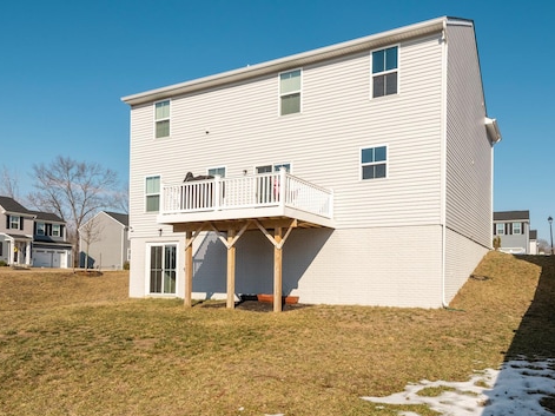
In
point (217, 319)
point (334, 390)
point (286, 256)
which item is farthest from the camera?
point (286, 256)

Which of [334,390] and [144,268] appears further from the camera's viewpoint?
[144,268]

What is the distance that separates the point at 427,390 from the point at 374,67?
1049 centimetres

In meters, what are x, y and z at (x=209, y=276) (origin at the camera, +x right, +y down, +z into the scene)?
(-2.40, 2.41, 16.22)

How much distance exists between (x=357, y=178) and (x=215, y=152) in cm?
550

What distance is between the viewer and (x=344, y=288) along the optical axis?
44.6ft

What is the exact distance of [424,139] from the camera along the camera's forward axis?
12.8 meters

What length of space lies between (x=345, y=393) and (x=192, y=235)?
11083 mm

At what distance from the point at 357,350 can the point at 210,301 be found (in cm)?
863

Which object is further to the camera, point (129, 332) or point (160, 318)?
point (160, 318)

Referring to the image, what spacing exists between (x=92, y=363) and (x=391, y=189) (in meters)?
9.12

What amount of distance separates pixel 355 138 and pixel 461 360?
26.7ft

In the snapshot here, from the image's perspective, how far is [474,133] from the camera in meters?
17.4

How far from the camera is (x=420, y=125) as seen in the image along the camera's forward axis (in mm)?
12853

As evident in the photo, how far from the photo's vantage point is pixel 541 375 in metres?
6.05

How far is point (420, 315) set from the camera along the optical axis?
37.5ft

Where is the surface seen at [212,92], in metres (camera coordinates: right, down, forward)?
(-2.34, -4.18, 16.74)

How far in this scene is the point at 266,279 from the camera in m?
15.1

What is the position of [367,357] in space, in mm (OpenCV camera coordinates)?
(1435, 2392, 7295)

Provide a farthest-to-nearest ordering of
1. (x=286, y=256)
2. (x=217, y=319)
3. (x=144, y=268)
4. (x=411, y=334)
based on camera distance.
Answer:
(x=144, y=268), (x=286, y=256), (x=217, y=319), (x=411, y=334)

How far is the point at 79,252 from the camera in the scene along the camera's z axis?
162 ft

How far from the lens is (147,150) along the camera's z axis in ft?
59.3

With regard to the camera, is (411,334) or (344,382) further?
(411,334)
